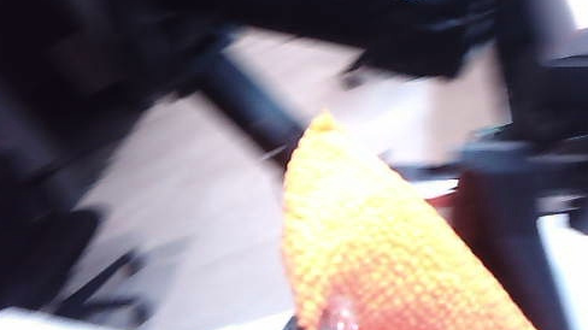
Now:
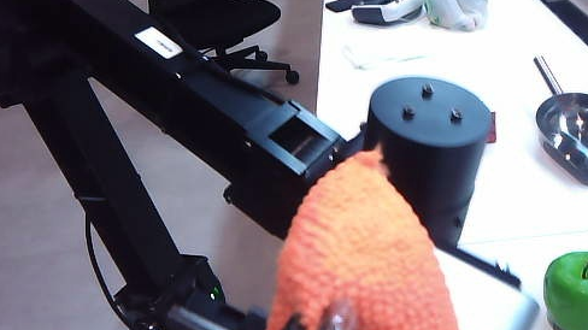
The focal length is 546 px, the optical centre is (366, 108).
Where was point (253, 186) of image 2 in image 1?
moved
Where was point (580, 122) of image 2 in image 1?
out of view
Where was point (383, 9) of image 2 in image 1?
out of view
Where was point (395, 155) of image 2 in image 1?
moved
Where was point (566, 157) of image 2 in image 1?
out of view
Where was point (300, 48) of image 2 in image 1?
out of view
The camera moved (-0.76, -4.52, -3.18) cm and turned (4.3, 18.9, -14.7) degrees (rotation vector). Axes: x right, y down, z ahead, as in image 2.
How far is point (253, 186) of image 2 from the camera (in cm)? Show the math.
In image 1: it moved, so can't triangulate
Depth ≈ 32.8 cm
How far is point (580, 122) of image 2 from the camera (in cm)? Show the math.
In image 1: out of view, so can't triangulate
Depth ≈ 83.4 cm
